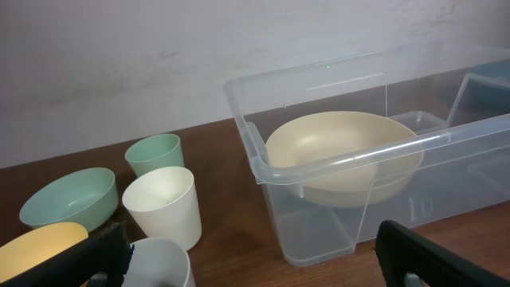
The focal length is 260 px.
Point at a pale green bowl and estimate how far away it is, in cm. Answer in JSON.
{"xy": [78, 199], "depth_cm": 41.5}
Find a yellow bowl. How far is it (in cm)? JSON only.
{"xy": [41, 243], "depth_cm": 30.2}
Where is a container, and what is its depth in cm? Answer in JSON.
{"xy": [420, 84], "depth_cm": 48.1}
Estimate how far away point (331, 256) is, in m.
0.273
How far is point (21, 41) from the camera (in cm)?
48.1
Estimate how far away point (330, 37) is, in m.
0.590
